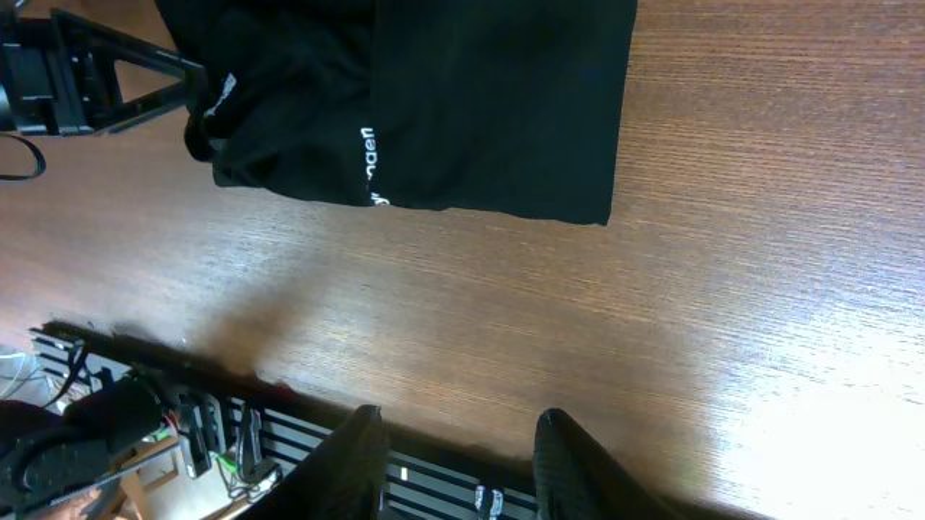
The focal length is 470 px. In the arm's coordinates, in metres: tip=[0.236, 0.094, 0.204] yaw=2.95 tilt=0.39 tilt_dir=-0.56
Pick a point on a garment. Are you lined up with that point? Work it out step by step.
Garment: pixel (409, 103)
Spot straight below the gripper: (586, 223)
Error right in the image ~ -0.112 m
Error up in the image ~ 0.070 m
Image right, in the arm's axes = (cos(yaw), sin(yaw)) = (cos(2.95), sin(2.95)) = (-0.982, 0.190)
Image up, in the arm's axes = (-sin(yaw), cos(yaw)) = (-0.190, -0.982)
Move = error right * image right + error up * image up = -0.112 * (-0.982, 0.190) + 0.070 * (-0.190, -0.982) = (0.097, -0.090) m
New position = tip + move = (0.236, 0.094) + (0.097, -0.090) = (0.333, 0.004) m
Length of the move = sqrt(0.097**2 + (-0.090)**2) = 0.132 m
Lined up (within 0.02 m)? 0.132 >= 0.02, so no
